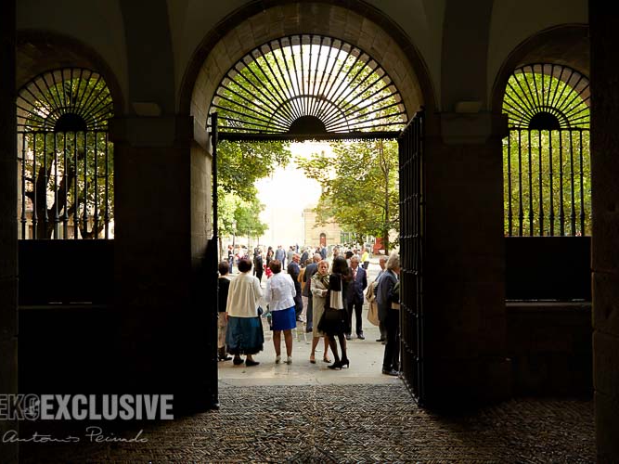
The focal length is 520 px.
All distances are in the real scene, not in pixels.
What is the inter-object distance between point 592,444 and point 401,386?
86.8 inches

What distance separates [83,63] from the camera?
20.0 ft

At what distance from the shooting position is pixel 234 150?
1394cm

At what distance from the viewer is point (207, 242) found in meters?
6.03

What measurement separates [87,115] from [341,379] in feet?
14.8

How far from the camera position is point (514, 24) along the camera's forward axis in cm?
554

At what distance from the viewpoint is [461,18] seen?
5.33 m

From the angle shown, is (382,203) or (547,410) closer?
(547,410)

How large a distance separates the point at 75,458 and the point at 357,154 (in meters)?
10.2

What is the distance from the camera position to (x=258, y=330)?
7.29m

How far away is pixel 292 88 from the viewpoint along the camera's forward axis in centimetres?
656

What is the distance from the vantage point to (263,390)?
608 centimetres

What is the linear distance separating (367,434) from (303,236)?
189ft

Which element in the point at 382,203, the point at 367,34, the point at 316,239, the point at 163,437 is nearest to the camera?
the point at 163,437

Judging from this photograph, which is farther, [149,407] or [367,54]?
[367,54]

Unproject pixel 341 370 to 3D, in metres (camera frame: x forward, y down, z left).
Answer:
(7.15, 1.91, -0.45)

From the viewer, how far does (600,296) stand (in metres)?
2.36

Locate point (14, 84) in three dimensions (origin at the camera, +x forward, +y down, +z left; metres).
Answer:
(2.37, -0.67, 1.35)

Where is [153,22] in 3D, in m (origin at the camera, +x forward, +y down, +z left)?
(5.24, -2.12, 1.58)

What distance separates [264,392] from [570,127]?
15.6ft

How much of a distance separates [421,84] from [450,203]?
4.32 feet

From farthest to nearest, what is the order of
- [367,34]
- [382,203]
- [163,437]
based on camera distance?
[382,203] → [367,34] → [163,437]

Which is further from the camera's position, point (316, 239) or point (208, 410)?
point (316, 239)
